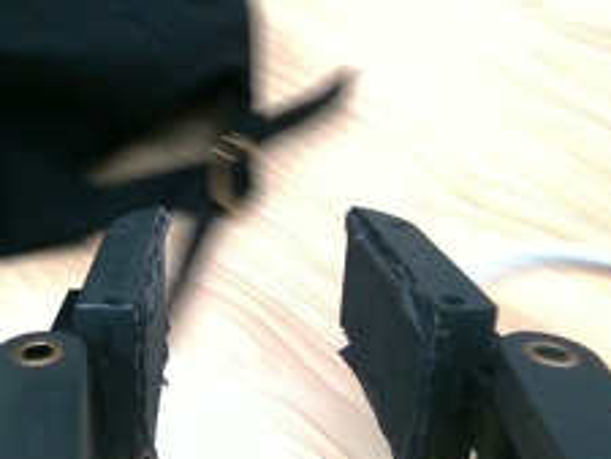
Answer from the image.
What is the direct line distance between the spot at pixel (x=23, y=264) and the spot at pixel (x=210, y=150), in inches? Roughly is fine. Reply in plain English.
The spot at pixel (x=23, y=264) and the spot at pixel (x=210, y=150) sit about 3 inches from each other.
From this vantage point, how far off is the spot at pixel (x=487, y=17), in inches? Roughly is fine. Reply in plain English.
Seen from the camera, the spot at pixel (x=487, y=17) lies at a depth of 13 inches.
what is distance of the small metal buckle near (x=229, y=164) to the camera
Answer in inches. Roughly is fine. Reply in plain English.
From the viewpoint of this photo, the small metal buckle near (x=229, y=164) is 9 inches away.
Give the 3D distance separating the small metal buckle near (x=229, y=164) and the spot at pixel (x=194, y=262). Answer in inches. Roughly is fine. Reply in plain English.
The segment joining the small metal buckle near (x=229, y=164) and the spot at pixel (x=194, y=262) has a length of 2 inches.
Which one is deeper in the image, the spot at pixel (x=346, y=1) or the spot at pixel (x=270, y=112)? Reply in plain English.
Comparing the spot at pixel (x=270, y=112) with the spot at pixel (x=346, y=1), the object at greater depth is the spot at pixel (x=346, y=1).
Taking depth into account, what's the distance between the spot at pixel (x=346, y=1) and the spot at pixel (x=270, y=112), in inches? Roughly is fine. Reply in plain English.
Measured in 3D, the distance from the spot at pixel (x=346, y=1) to the spot at pixel (x=270, y=112) is 4 inches.
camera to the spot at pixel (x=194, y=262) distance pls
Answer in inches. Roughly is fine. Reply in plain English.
From the viewpoint of this photo, the spot at pixel (x=194, y=262) is 8 inches away.
